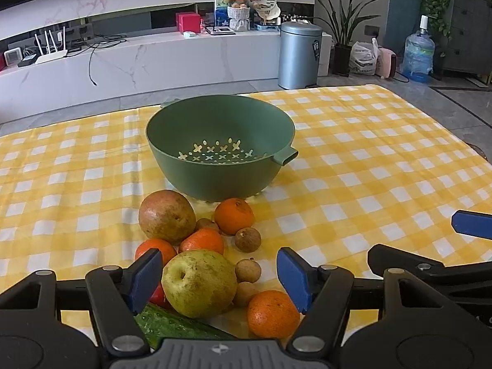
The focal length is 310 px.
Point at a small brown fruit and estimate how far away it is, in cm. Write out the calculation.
Pixel: (249, 239)
Opposite edges: (234, 239), (261, 239)
Apparent span = 261 - 234 = 27 px
Real span ≈ 2.8 cm
Depth = focal length * real span / apparent span = 310 * 2.8 / 27 = 32.1 cm
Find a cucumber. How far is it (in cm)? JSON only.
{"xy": [157, 323], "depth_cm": 22.6}
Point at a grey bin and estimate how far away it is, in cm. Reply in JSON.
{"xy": [299, 38], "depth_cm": 155.6}
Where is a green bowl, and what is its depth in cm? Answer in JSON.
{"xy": [219, 148], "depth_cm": 49.5}
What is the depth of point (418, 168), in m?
0.45
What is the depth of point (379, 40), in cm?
218.8
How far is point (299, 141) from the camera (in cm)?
51.4
